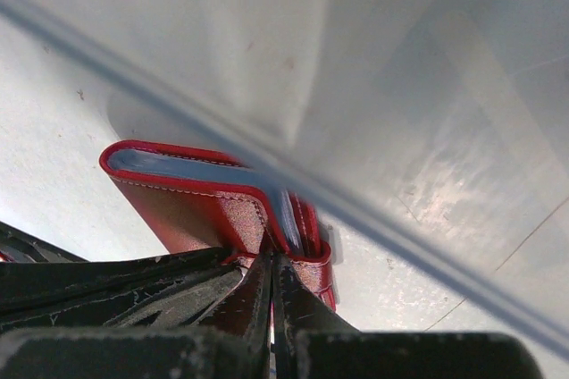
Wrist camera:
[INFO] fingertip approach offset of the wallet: 0.007 m
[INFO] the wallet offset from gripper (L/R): left by 0.022 m
